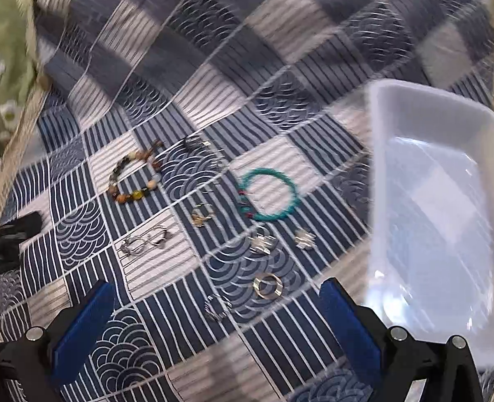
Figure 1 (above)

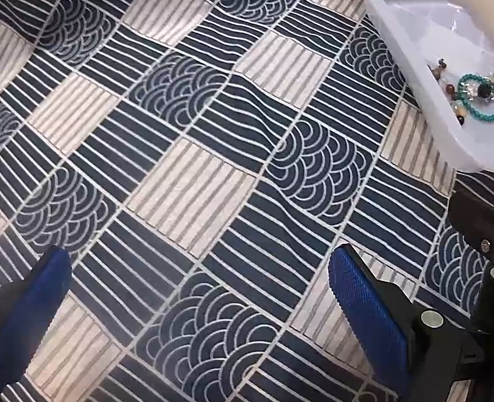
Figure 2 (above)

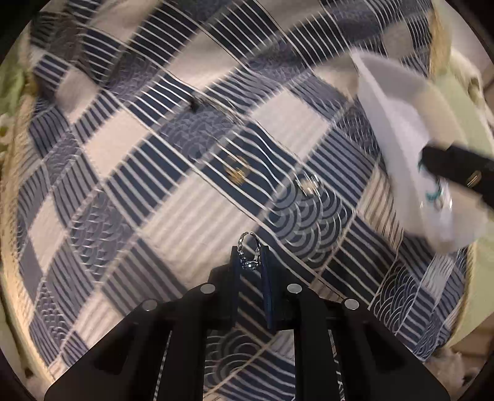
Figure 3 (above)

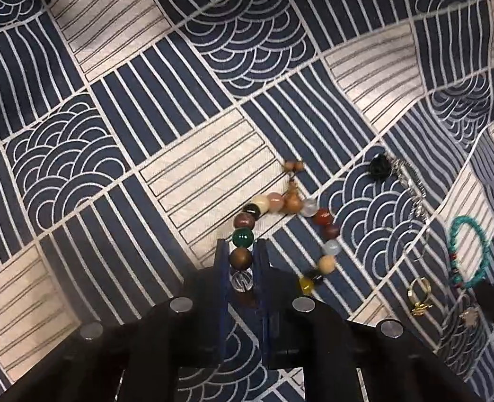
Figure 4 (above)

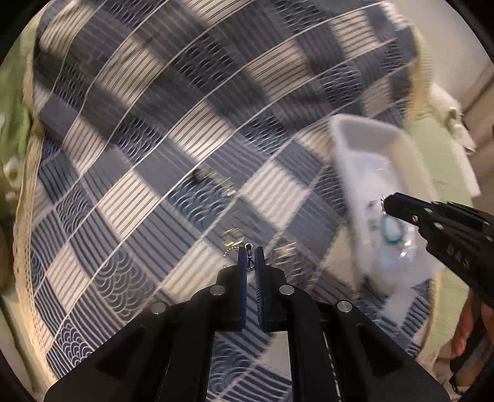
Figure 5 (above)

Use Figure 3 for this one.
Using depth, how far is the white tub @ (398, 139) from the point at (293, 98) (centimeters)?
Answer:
Approximately 13.2 centimetres.
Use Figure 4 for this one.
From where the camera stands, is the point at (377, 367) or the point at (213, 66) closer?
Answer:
That would be the point at (377, 367).
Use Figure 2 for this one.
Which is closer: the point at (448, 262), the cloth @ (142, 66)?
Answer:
The point at (448, 262), I think.
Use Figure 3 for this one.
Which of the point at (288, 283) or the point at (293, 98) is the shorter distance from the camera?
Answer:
The point at (288, 283) is the nearer one.
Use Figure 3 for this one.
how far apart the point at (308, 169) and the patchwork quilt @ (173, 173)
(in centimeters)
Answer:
I get 12.9 centimetres.
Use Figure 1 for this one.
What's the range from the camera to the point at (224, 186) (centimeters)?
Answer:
Somewhere near 26.3 centimetres.
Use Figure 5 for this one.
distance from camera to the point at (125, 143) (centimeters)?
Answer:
24.3 centimetres.
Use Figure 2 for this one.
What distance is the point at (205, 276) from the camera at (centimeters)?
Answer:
Its depth is about 22.2 centimetres.
